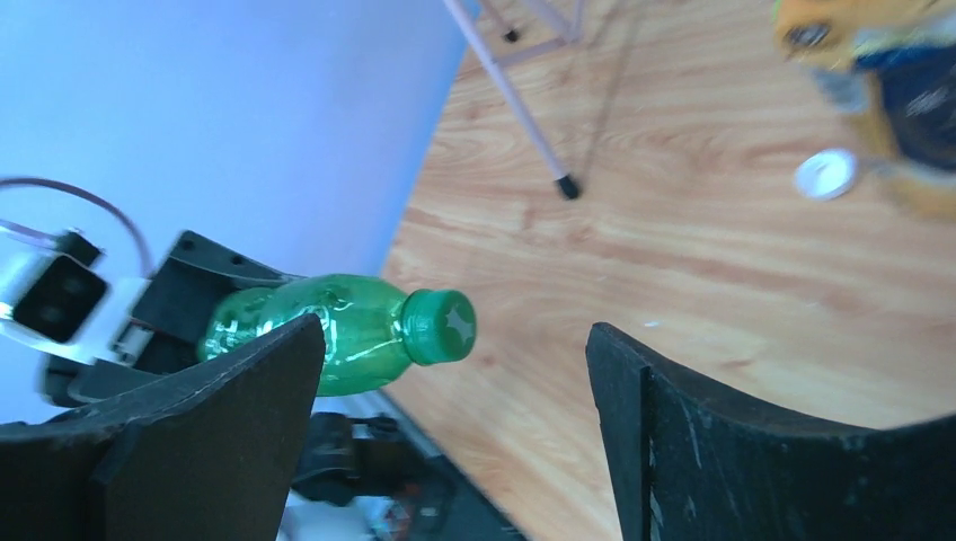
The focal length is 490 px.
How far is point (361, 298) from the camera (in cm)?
20.9
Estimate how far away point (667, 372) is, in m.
0.097
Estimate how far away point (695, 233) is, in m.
0.386
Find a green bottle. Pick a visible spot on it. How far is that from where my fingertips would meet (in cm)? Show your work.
Where the fingertips would meet: pixel (453, 326), depth ≈ 14.9 cm
Green bottle: pixel (392, 329), depth ≈ 20.1 cm
Forward = object depth - fingertip depth = 20.1 - 14.9 = 5.2 cm
Right of the fingertips ≈ -2.7 cm
Down from the fingertips ≈ 0.8 cm
Distance = sqrt(forward^2 + right^2 + down^2) = sqrt(5.2^2 + (-2.7)^2 + 0.8^2) = 5.9 cm
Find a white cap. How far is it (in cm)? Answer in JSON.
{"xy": [828, 171], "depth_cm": 31.8}
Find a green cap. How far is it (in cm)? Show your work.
Position in the image: (440, 321)
Edge pixels: (404, 327), (476, 327)
Apparent size = 476 - 404 = 72 px
True size ≈ 2.9 cm
Depth = focal length * true size / apparent size = 490 * 2.9 / 72 = 19.7 cm
